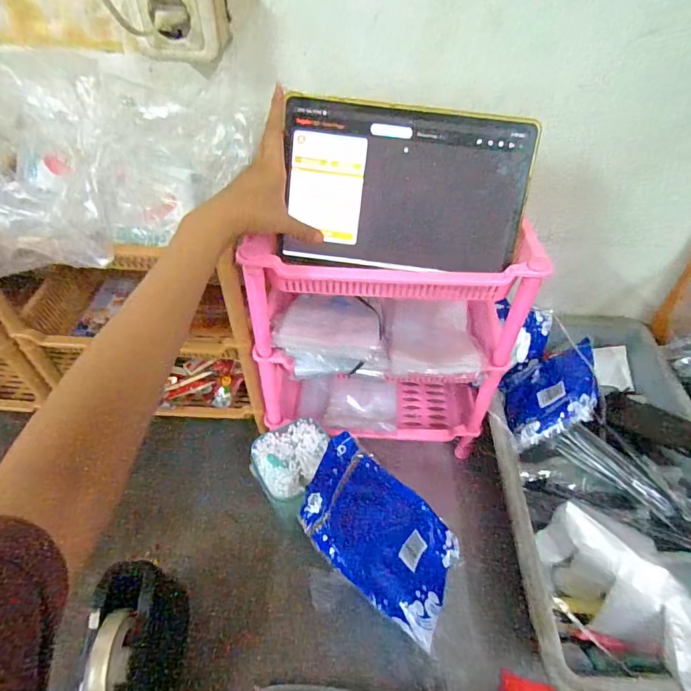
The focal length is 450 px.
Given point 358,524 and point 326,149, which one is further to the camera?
point 358,524

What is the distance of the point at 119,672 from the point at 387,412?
16.54 inches

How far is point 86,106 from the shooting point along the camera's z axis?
1.279 ft

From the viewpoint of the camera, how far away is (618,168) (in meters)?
0.608

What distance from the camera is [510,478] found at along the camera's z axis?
53.5 centimetres

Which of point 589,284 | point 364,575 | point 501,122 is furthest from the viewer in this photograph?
point 589,284

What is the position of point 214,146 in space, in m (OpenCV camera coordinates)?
(-0.133, -0.202, 0.463)

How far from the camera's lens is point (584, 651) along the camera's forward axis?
480 millimetres

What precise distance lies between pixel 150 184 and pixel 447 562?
1.769 feet

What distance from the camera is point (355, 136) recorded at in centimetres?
45.6

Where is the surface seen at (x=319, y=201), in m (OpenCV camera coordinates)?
(-0.027, -0.152, 0.478)

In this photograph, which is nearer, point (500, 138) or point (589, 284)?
point (500, 138)

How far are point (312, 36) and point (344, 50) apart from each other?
0.121 ft

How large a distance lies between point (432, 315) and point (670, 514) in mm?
371

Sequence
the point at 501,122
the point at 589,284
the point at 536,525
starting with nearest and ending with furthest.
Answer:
the point at 501,122 → the point at 536,525 → the point at 589,284

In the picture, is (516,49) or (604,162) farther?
(604,162)

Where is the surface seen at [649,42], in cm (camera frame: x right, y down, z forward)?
(33.4, -33.3, 48.5)

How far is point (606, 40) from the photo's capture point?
487mm

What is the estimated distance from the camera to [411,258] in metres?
0.484

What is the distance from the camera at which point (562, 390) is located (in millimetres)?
607

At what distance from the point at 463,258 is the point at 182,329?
0.959 feet

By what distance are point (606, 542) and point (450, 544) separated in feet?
0.573

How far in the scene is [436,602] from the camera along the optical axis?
1.671ft
